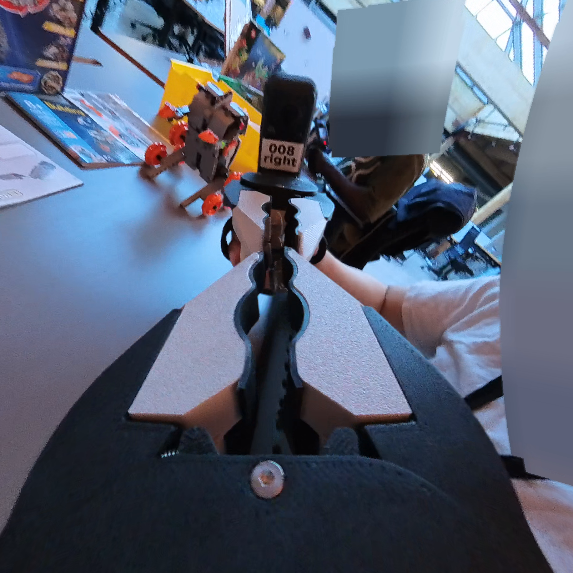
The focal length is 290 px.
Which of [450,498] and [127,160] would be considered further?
[127,160]

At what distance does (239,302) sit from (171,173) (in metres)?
0.446

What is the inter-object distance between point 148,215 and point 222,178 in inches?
5.56

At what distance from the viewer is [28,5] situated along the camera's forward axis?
0.287m

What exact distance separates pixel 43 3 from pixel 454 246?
5.653 meters

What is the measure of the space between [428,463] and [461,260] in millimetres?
5624

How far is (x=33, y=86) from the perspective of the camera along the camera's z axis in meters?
0.351

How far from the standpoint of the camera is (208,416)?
67 millimetres

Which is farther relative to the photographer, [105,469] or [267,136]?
[267,136]

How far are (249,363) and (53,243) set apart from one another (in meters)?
0.267

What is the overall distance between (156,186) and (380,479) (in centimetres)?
44.9

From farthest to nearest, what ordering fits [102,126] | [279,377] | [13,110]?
[102,126] > [13,110] > [279,377]

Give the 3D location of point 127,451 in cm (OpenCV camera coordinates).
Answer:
(-3.2, 3.3, 5.8)

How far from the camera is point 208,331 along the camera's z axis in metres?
0.086

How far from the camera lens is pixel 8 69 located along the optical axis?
313mm

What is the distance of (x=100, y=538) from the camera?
1.73 inches

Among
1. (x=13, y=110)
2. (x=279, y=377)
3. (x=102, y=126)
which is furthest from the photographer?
(x=102, y=126)

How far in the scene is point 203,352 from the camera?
7.9cm

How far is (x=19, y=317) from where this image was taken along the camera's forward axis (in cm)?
19.4

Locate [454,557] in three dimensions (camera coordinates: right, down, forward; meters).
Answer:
(0.024, 0.039, 0.044)

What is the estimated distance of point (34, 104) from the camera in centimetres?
33.9

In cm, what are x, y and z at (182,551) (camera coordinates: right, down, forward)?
(-1.5, 3.9, 4.3)

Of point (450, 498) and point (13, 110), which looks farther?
point (13, 110)
